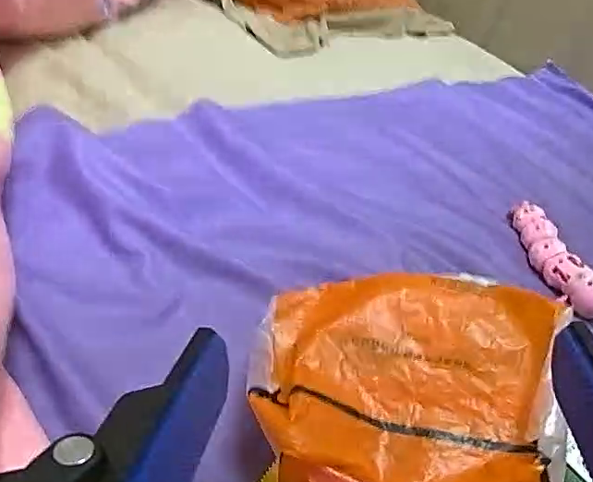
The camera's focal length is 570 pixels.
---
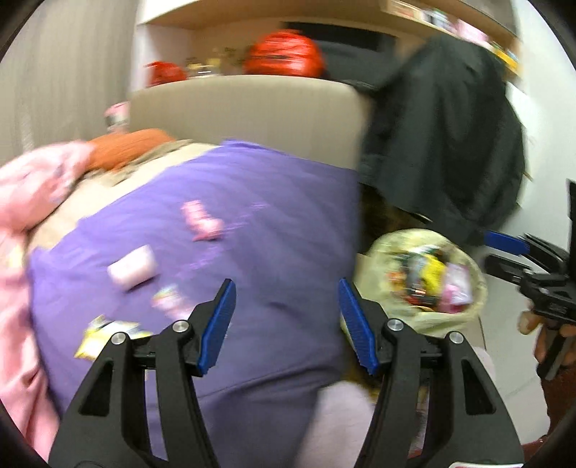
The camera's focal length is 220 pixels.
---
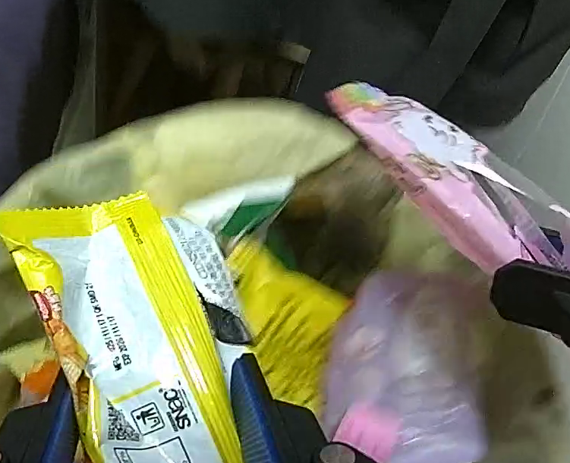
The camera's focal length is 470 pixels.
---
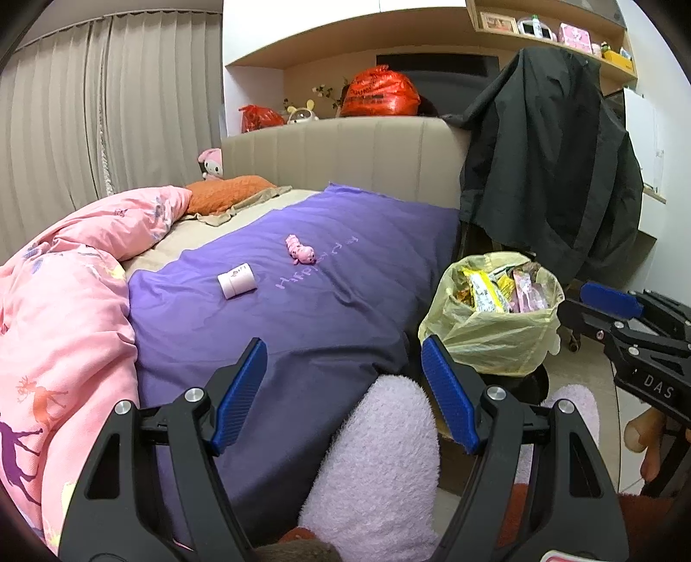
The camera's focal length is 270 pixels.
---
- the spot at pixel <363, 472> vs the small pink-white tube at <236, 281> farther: The small pink-white tube at <236, 281>.
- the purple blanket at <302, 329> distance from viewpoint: 38.9 cm.
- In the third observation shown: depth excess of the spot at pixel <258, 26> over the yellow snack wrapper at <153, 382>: 33.4 cm.
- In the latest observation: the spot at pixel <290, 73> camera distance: 159.5 cm.
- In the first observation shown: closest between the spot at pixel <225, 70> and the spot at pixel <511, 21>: The spot at pixel <225, 70>.
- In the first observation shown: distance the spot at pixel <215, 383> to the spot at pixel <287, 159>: 38.5 cm.
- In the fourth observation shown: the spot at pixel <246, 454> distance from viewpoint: 21.5 cm.
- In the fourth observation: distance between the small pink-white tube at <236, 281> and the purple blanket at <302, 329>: 18.0 cm.
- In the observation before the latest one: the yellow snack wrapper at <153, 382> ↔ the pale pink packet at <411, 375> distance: 8.9 cm.
